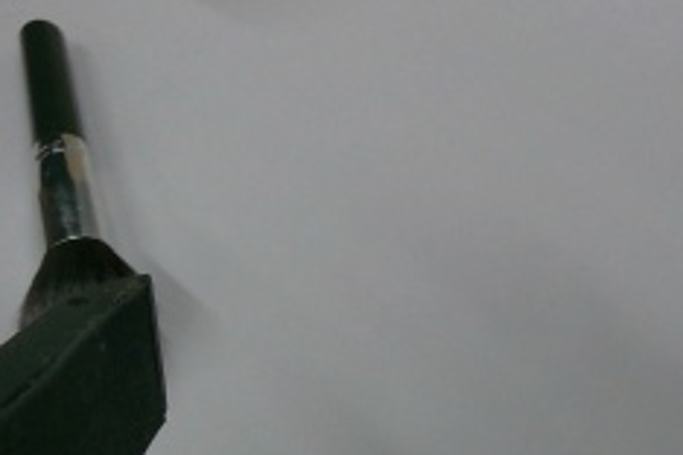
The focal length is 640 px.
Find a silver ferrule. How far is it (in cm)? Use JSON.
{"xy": [68, 214], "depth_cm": 18.5}
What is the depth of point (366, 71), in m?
0.27
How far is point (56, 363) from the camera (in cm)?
6.7
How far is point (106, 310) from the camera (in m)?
0.08
